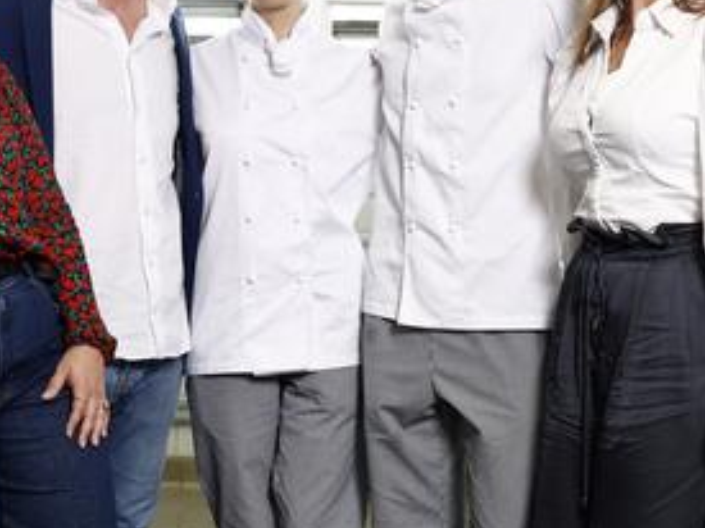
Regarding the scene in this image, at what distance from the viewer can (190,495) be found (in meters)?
3.71

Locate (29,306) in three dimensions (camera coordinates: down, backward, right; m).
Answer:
(0.05, -1.38, -0.37)

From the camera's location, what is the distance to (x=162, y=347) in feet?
5.58

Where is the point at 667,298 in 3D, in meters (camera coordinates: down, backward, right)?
(0.04, -1.43, 0.37)

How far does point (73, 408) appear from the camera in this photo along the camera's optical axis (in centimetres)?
148

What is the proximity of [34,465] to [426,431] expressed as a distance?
24.3 inches

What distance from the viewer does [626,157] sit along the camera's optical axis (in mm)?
1450

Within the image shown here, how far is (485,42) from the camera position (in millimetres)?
1721

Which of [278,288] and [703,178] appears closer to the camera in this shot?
[703,178]

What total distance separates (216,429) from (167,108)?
48 centimetres

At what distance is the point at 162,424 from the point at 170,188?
0.35m

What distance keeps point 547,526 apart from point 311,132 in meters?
0.64

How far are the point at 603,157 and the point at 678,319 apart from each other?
0.21 m

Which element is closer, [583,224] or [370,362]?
[583,224]

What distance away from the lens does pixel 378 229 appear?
1796mm

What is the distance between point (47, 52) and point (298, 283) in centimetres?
48

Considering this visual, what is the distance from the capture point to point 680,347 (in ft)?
4.70

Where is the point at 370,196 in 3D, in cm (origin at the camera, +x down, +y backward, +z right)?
(-11, -188, 3)

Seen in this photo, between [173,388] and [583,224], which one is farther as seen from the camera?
[173,388]

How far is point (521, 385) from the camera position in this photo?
1.73 m

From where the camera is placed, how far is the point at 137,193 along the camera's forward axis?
1.68 metres
